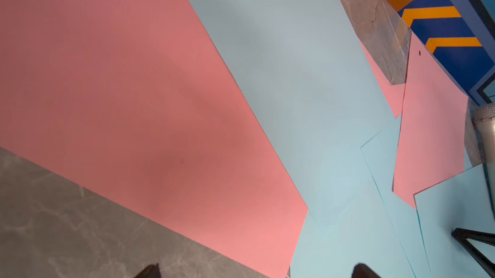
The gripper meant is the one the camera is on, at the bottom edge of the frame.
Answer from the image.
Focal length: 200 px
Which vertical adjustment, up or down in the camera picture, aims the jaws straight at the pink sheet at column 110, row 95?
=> up
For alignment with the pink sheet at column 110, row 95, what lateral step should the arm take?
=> left by 10.4 cm
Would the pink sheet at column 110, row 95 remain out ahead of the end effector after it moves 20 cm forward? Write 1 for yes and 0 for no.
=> 0
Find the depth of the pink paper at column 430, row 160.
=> around 33.4 cm
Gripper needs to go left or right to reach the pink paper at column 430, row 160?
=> right
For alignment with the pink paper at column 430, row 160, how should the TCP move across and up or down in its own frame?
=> right by 28.7 cm, down by 6.1 cm
